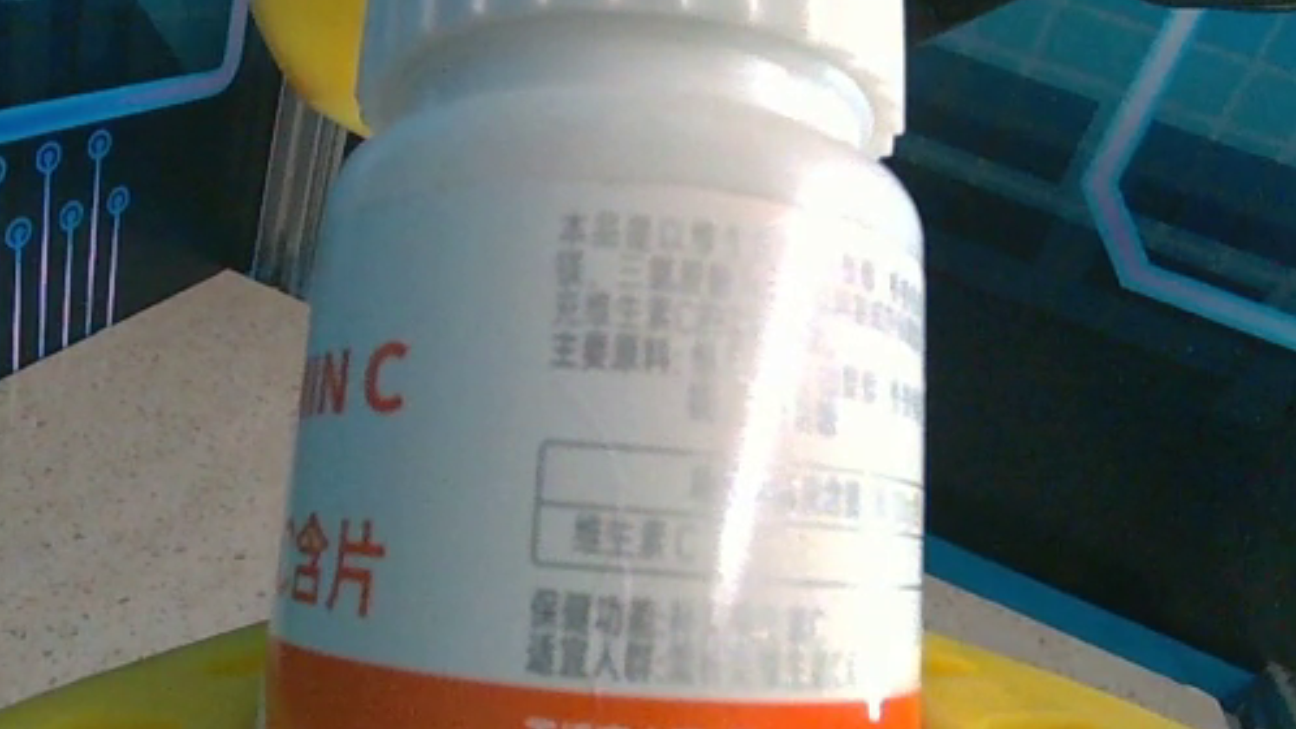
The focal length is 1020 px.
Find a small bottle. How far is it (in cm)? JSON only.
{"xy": [594, 665], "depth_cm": 5.0}
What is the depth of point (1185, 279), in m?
0.586
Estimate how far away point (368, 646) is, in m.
0.053
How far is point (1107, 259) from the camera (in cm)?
59.7
